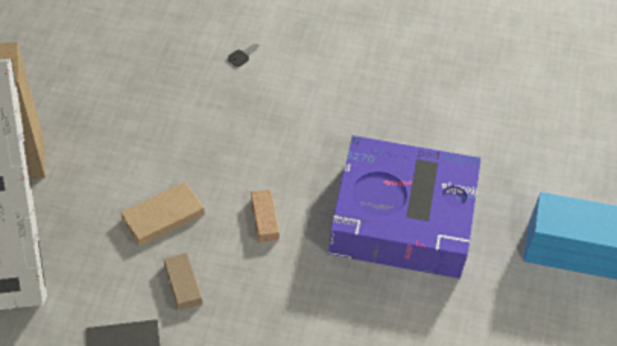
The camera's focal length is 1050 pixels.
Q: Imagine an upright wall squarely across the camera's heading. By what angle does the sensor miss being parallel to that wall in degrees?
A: 53
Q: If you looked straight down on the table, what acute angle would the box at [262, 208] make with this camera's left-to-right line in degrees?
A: 80
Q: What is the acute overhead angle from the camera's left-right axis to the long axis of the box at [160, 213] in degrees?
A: 33
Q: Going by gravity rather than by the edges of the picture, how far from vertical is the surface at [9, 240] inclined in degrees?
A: 44
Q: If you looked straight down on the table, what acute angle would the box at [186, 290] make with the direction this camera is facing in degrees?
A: 22
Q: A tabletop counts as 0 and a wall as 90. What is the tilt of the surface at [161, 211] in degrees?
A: 0
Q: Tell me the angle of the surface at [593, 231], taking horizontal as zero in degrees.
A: 0
